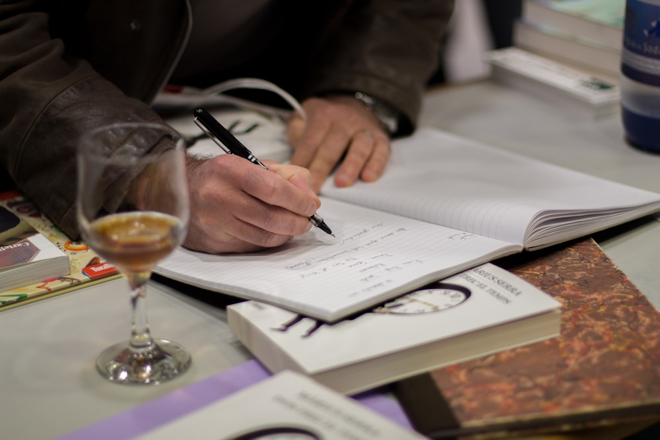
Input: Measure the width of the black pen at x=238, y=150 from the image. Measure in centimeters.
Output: 0.9 cm
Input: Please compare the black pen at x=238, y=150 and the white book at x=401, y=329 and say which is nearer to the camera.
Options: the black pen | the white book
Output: the white book
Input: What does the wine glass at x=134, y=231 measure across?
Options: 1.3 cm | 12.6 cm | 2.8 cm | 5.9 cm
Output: 5.9 cm
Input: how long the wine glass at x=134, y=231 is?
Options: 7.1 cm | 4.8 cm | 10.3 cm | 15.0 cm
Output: 15.0 cm
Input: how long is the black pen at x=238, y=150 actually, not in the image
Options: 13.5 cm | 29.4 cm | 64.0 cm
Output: 13.5 cm
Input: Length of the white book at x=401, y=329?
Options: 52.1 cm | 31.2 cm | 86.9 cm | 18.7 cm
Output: 18.7 cm
